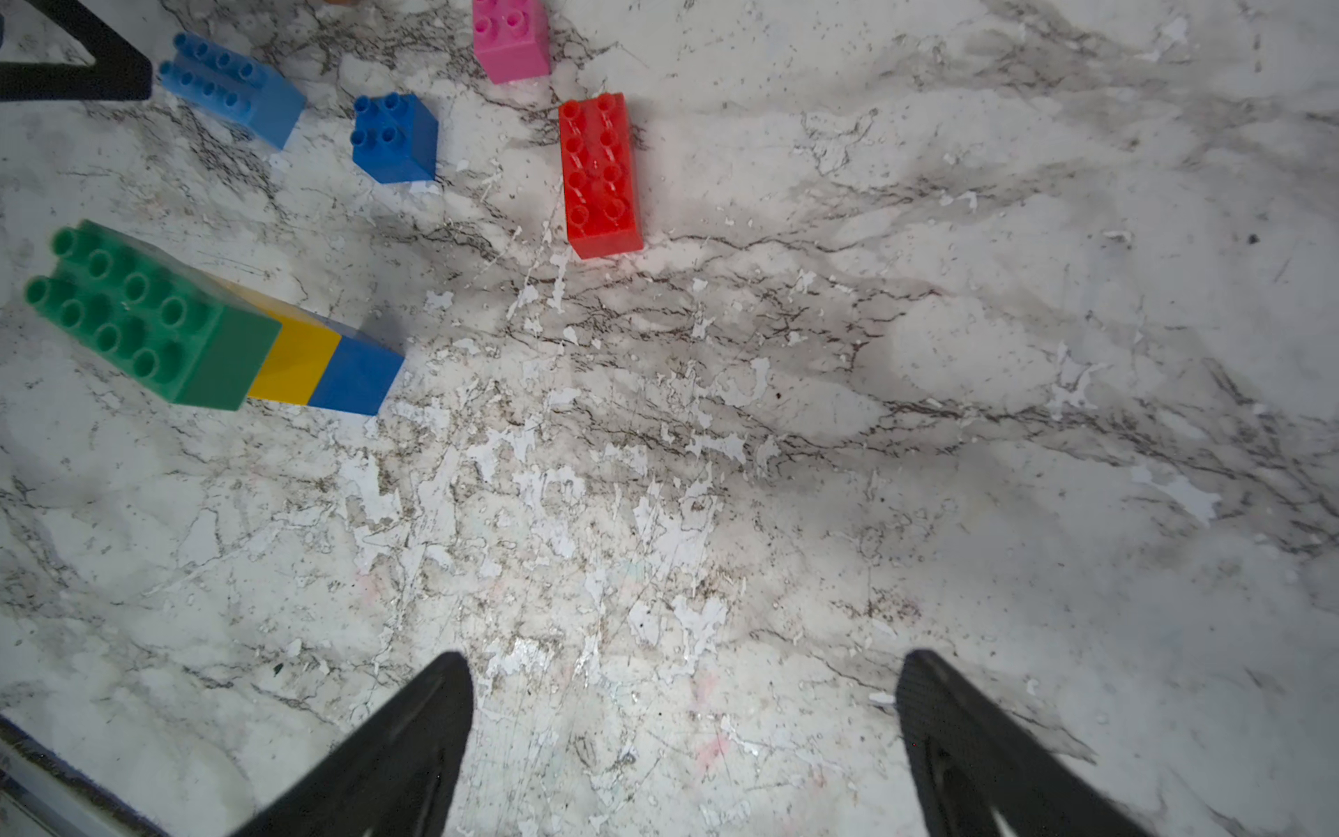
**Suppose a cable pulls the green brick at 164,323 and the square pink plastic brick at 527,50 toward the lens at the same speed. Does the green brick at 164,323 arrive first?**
Yes.

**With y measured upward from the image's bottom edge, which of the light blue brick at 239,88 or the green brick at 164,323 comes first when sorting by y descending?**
The light blue brick.

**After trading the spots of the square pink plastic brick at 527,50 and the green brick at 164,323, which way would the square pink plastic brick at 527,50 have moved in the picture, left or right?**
Left.

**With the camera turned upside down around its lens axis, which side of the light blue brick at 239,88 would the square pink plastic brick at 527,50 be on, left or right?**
Left.

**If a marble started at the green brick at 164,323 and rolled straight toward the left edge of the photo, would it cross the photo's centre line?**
No.

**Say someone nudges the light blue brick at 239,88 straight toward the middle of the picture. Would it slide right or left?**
Right.

